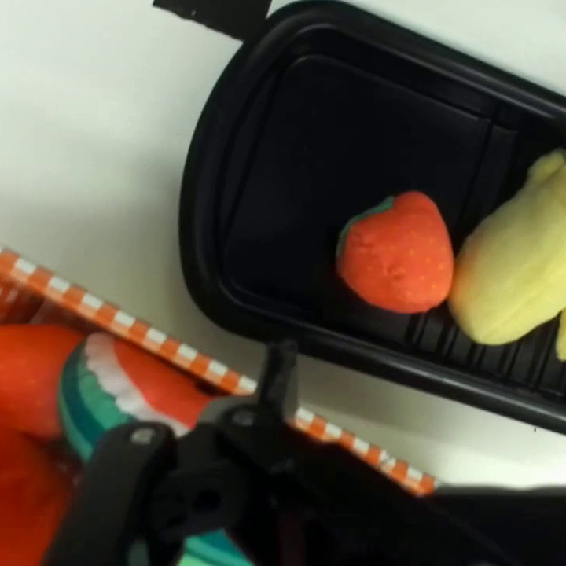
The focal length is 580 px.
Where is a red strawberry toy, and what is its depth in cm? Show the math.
Location: (398, 255)
Opposite edges: (371, 208), (423, 312)
Span in the image = sqrt((423 - 371)**2 + (312 - 208)**2) = 116 px
Real span ~ 5.0 cm
Distance from the camera = focal length * real span / span in the image = 580 * 5.0 / 116 = 25.0 cm
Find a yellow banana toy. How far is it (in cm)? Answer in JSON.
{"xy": [540, 244], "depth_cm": 23.9}
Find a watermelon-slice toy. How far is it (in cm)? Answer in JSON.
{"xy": [134, 377], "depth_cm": 18.8}
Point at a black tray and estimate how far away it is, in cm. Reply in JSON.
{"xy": [303, 141], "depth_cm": 27.7}
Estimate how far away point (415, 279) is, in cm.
24.0
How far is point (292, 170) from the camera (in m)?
0.277
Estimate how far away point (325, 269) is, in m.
0.282
